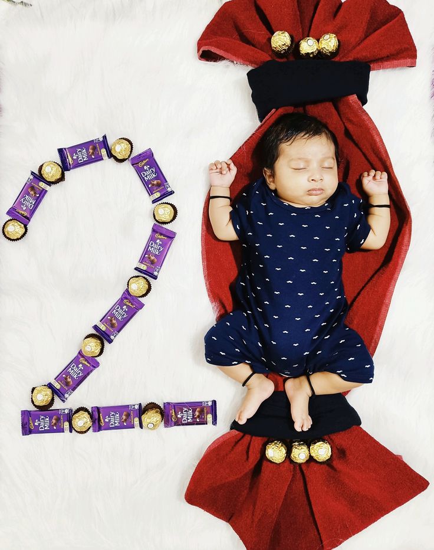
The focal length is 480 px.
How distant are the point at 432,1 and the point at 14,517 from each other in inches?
61.6

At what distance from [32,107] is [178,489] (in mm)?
978

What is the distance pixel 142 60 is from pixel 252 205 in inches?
17.5

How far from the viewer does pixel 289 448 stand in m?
1.06

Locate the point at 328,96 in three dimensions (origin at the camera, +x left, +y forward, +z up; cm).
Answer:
(-24, 102, 38)

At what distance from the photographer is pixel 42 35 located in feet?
3.74

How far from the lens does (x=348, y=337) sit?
1.05 m

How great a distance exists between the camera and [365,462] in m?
1.07

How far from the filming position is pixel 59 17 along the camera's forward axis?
3.73 ft

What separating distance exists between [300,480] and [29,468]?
0.64 m

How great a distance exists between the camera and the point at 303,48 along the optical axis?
3.32 ft

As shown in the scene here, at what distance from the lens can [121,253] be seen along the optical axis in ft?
3.76

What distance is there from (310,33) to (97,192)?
0.60 metres

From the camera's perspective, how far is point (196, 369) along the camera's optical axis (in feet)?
3.77

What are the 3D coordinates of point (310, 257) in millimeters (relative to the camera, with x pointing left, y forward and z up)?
(-203, 1041, 39)

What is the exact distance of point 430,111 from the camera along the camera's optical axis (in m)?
1.12

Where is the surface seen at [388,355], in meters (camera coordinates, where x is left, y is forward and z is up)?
(-0.41, 1.14, -0.19)

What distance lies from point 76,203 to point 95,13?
450 millimetres
